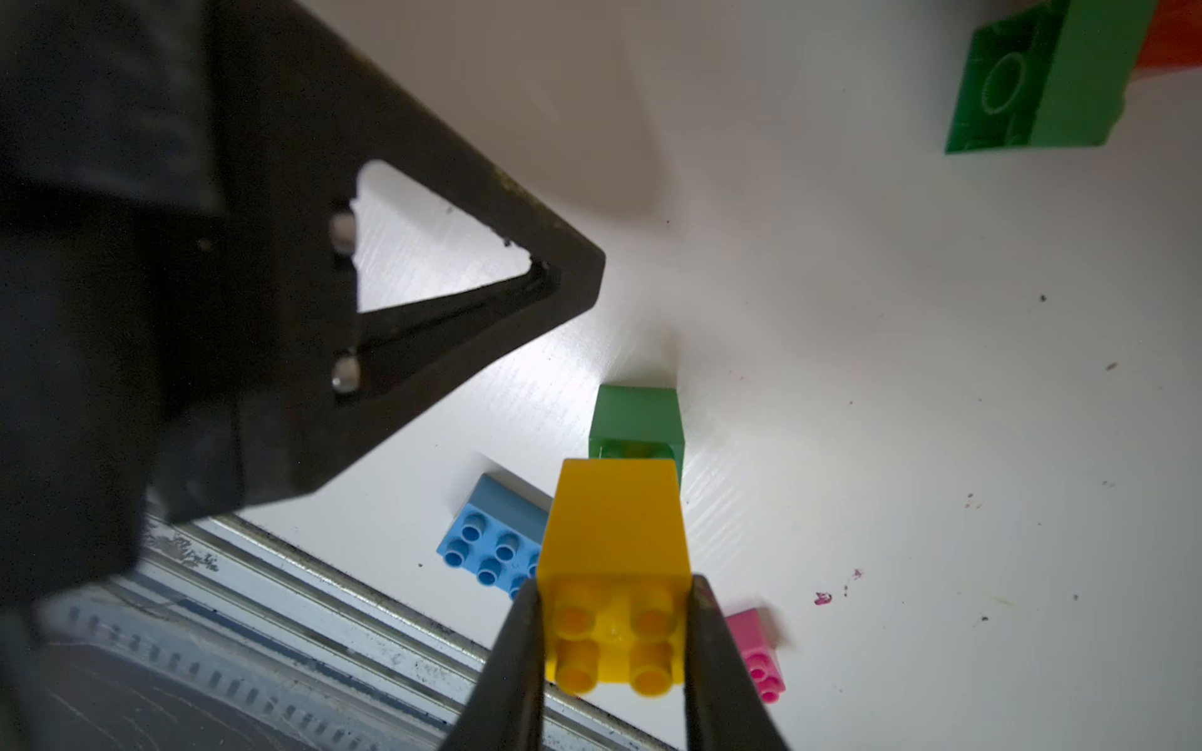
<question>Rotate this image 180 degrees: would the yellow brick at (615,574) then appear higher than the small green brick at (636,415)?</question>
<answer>yes</answer>
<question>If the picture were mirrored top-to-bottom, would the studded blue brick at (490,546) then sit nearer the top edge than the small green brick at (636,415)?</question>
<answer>yes</answer>
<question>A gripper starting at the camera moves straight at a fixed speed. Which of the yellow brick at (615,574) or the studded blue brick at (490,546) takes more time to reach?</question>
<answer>the studded blue brick</answer>
